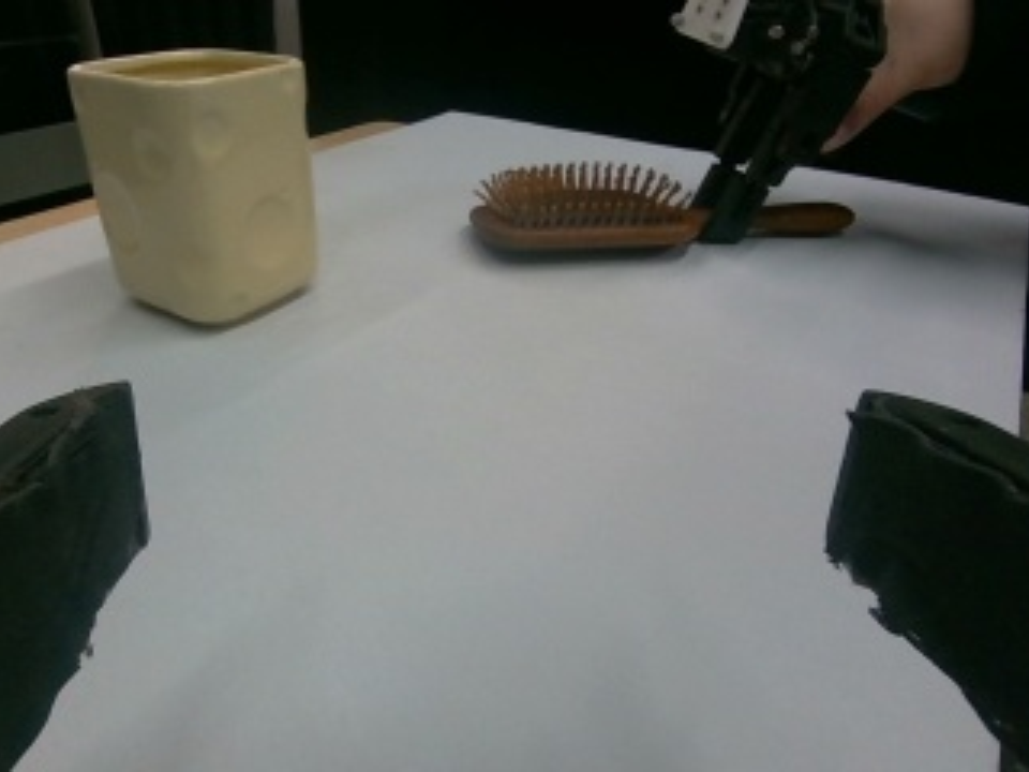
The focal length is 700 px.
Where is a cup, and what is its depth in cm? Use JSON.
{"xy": [191, 117], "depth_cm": 27.4}
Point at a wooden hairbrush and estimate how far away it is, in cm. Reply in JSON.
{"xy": [554, 204], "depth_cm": 41.7}
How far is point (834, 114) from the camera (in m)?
0.362
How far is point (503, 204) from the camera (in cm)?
41.7
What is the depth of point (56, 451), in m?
0.073
